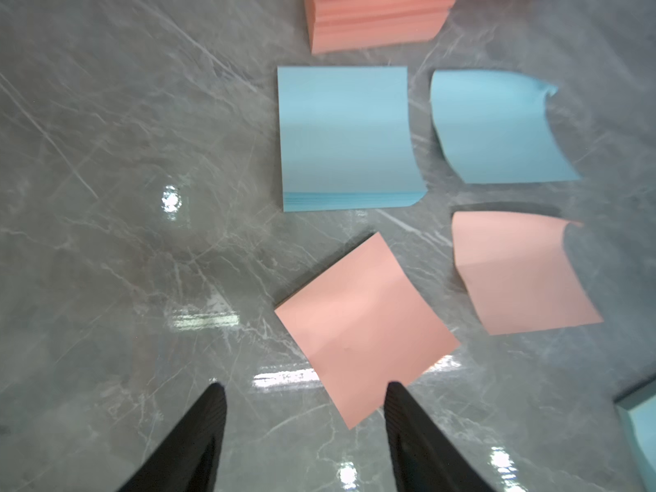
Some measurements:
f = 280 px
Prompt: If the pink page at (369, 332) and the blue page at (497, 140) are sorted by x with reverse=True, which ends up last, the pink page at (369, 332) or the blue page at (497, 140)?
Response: the pink page

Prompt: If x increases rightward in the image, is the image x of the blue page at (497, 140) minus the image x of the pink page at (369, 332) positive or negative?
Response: positive

